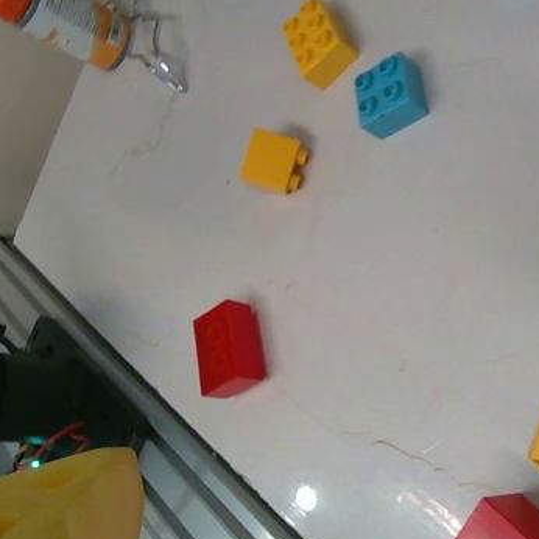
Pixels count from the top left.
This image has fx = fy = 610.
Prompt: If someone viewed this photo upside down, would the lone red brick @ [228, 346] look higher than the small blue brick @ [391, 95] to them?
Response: Yes.

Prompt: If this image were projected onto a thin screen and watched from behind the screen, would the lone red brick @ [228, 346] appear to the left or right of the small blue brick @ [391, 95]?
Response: Right.

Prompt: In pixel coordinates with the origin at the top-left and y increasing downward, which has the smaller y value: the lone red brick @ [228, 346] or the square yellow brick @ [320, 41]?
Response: The square yellow brick.

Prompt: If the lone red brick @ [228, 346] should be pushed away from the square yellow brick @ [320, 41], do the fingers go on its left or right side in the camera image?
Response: Right.

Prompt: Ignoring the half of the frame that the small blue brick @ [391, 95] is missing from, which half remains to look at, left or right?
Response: Right.

